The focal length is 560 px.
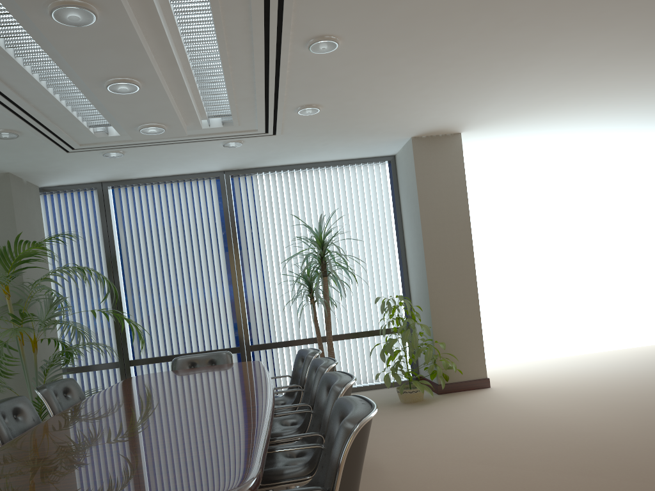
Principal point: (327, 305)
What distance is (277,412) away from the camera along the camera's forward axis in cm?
476

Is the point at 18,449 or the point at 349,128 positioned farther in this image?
the point at 349,128

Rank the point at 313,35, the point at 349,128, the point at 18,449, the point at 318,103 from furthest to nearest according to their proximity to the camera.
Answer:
the point at 349,128
the point at 318,103
the point at 313,35
the point at 18,449

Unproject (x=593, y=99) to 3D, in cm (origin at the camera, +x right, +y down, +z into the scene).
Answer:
(278, -215, 589)

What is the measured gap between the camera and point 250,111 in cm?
504

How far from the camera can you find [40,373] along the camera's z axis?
19.0 ft

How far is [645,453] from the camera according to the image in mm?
3910

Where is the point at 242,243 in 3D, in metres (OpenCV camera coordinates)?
(-1.10, -0.81, 7.35)

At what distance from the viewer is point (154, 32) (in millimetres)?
3194

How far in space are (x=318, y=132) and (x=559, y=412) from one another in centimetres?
368

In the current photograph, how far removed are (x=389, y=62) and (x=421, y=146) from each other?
94.7 inches

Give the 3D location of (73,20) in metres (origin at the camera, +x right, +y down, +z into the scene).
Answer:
(-1.23, -1.39, 2.74)

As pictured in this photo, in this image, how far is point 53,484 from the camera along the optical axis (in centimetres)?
219

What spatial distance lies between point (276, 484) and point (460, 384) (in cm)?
408

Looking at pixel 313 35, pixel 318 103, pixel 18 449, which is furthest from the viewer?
pixel 318 103

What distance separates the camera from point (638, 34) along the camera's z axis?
4296 millimetres

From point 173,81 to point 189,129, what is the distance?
1116 mm

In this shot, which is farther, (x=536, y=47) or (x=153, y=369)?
(x=153, y=369)

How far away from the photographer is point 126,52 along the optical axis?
10.6 feet

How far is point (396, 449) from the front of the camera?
4687mm

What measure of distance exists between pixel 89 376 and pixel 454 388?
4577 millimetres

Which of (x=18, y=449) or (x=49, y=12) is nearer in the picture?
(x=49, y=12)

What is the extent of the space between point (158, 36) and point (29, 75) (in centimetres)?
114
